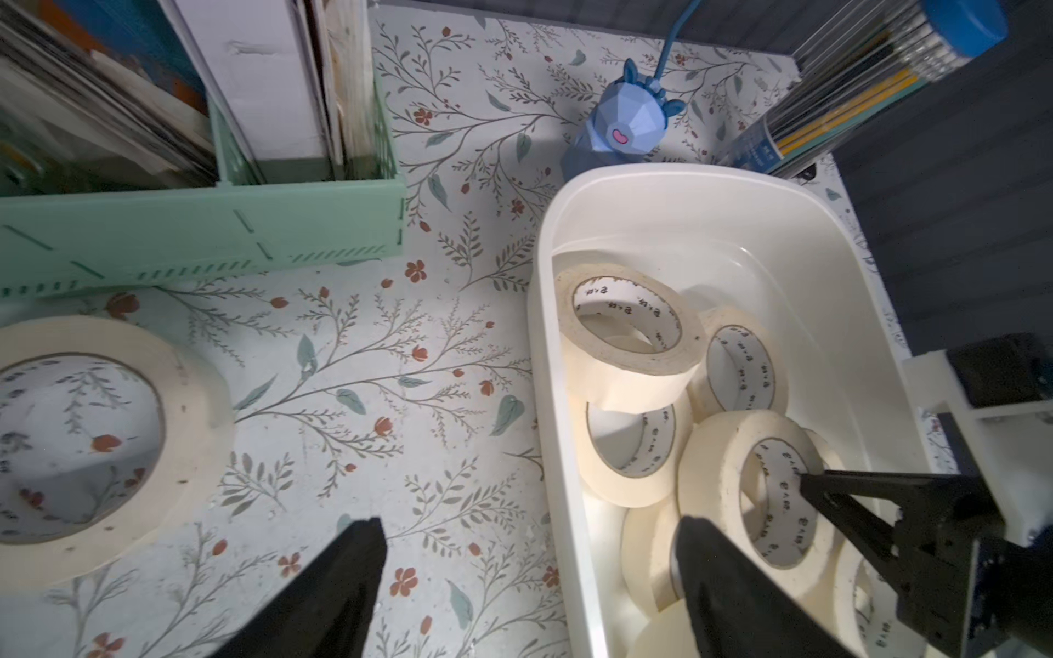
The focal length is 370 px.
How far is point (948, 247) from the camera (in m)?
0.477
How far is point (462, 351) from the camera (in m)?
0.283
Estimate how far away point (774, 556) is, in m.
0.279
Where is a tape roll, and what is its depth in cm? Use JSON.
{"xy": [634, 382], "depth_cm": 23.8}
